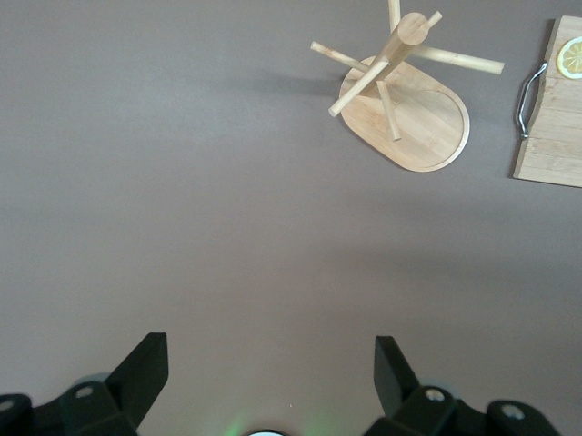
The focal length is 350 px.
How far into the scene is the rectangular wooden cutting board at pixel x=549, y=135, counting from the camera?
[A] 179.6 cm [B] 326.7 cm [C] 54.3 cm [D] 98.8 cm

C

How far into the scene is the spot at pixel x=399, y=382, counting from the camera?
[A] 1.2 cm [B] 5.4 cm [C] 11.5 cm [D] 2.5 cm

C

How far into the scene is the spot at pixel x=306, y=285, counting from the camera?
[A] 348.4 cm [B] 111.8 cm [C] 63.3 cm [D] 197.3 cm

C

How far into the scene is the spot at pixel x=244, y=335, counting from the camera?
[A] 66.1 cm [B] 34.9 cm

A

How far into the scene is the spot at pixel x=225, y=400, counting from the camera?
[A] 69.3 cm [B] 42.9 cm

A

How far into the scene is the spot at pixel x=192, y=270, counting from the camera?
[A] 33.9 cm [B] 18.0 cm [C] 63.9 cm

C

